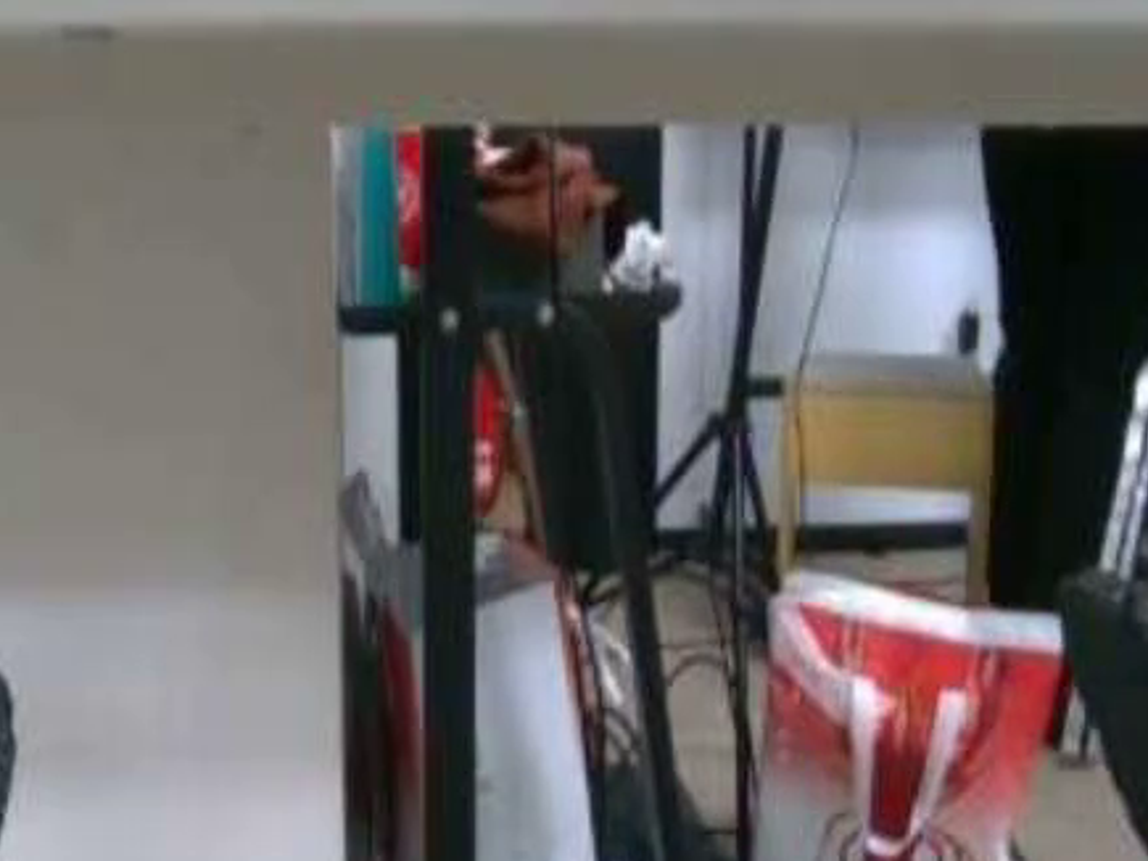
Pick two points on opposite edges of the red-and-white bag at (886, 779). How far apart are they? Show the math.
Physical size ≈ 26.0 cm
Opposite edges: (763, 763), (1022, 797)
Size in pixels = √((1022 − 763)² + (797 − 763)²) = 261 px
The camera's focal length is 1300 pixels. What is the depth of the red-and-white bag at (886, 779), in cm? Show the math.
Distance = focal length × physical size ÷ size in pixels = 1300 × 26.0 ÷ 261 = 129.5 cm
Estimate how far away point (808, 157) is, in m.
2.877
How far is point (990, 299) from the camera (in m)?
2.965
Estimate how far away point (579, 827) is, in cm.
117.9
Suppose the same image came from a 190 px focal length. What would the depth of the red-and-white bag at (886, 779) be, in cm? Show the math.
Distance = focal length × physical size ÷ size in pixels = 190 × 26.0 ÷ 261 = 18.9 cm
